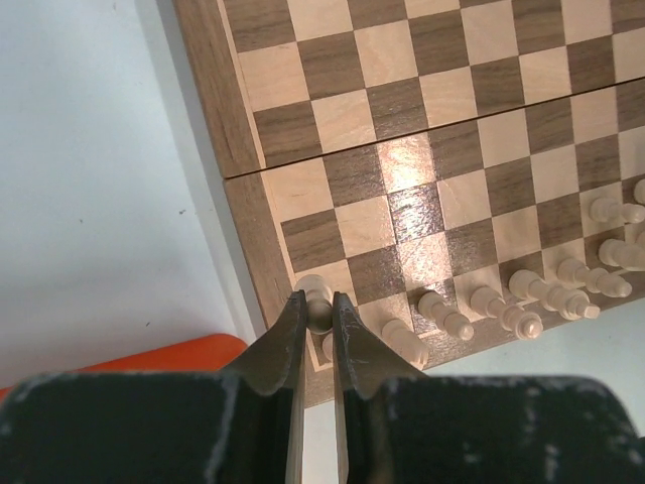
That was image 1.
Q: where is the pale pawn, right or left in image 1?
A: right
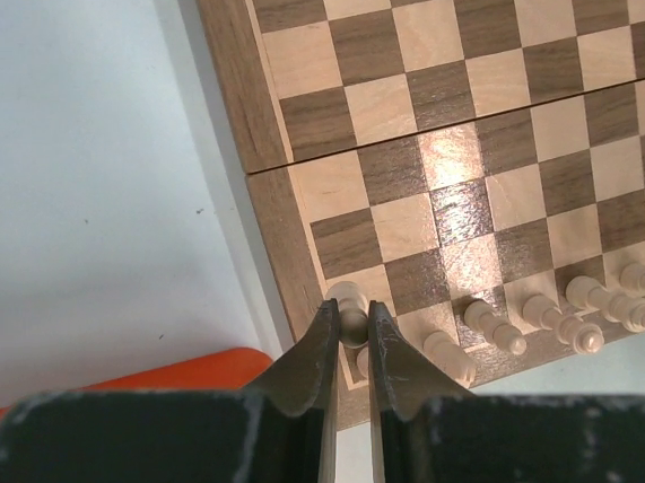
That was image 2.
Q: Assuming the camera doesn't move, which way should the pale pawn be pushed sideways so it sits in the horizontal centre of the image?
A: left
